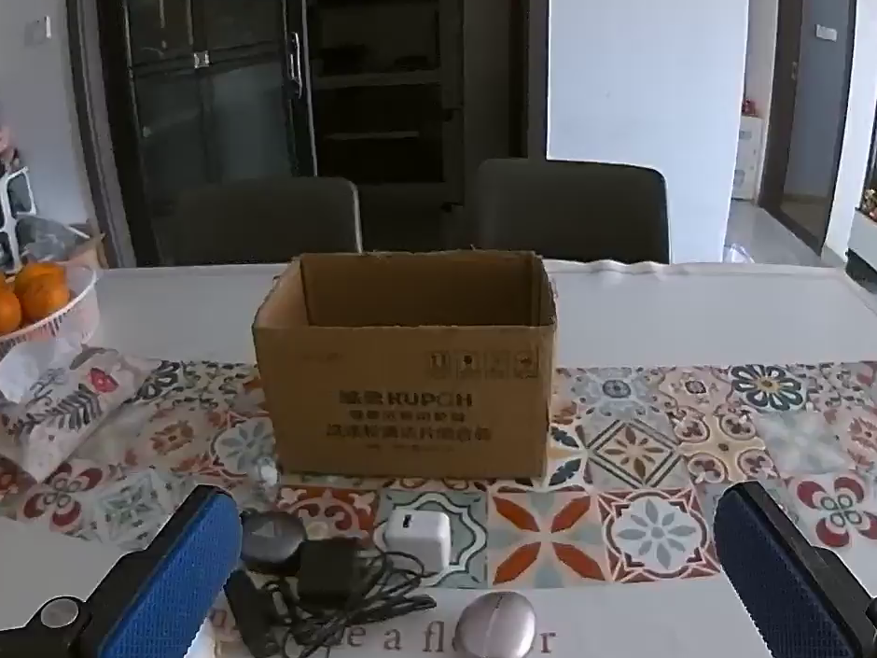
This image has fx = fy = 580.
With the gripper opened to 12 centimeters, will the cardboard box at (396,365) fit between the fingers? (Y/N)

N.

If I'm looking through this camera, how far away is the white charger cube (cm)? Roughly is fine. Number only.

38

